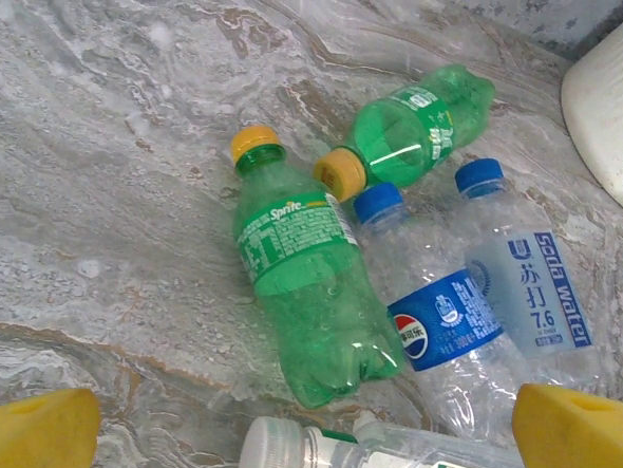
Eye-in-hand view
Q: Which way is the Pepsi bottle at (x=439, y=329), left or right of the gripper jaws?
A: right
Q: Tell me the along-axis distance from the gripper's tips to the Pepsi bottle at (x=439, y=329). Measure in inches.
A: 4.6
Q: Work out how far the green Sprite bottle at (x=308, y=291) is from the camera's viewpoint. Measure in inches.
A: 7.7
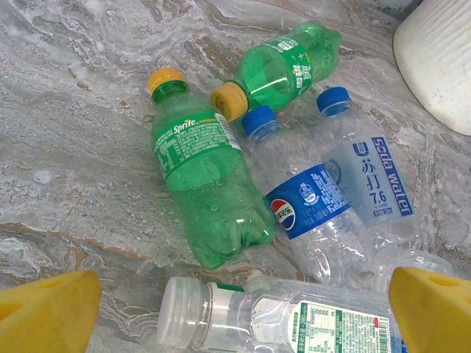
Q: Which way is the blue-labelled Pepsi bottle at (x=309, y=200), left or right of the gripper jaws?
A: right
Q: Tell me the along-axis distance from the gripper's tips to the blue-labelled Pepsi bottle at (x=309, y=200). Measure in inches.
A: 4.7
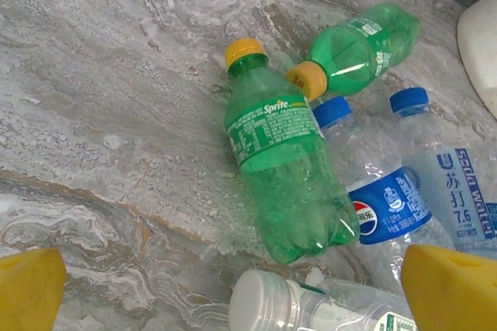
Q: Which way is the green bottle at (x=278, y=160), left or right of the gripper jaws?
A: right
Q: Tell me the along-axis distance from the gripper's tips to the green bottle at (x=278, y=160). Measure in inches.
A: 4.4
